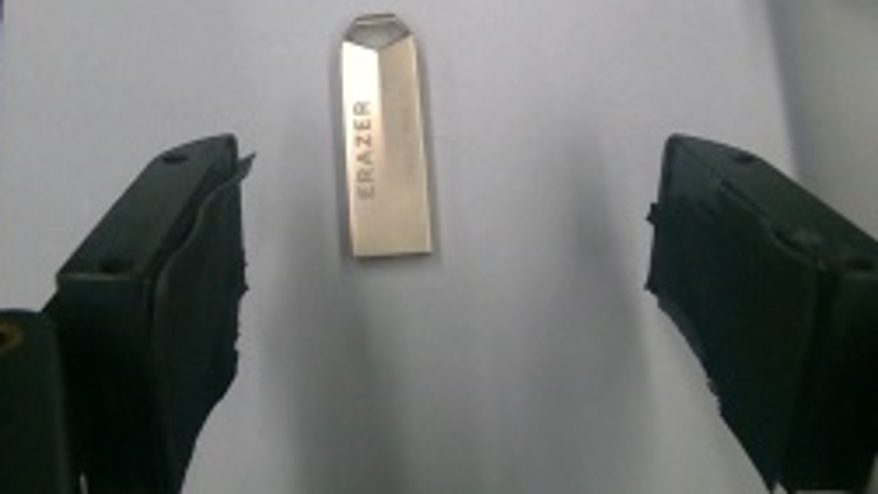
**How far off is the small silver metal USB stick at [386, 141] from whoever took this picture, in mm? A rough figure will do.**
Its depth is about 118 mm.

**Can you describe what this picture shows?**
A small metallic stick marked "ERAZER" lies on a plain pale grey surface, with the two dark jaws of an open gripper on either side of the view.

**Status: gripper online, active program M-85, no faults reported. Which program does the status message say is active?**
The active program is M-85.

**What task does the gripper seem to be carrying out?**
Picking up a small object

